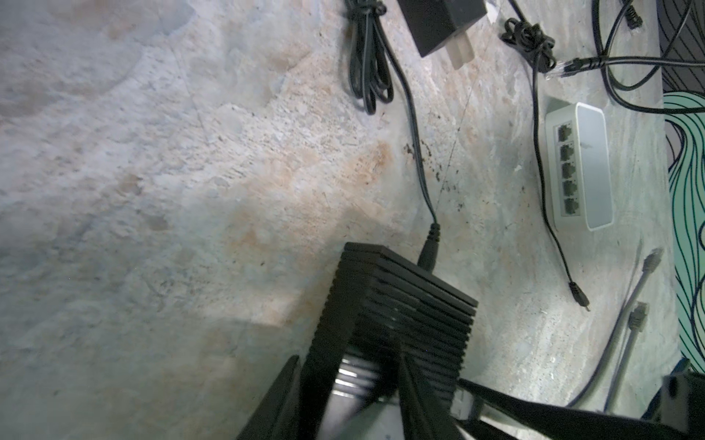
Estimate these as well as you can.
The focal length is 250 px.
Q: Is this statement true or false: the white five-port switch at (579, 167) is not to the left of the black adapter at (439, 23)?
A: True.
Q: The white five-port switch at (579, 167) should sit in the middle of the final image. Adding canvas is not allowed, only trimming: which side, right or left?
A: Left.
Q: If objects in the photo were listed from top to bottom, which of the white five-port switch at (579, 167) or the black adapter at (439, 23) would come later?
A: The white five-port switch.
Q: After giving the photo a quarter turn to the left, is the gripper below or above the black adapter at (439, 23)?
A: Below.
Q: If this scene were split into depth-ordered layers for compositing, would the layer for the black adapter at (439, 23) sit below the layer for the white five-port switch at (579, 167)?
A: No.
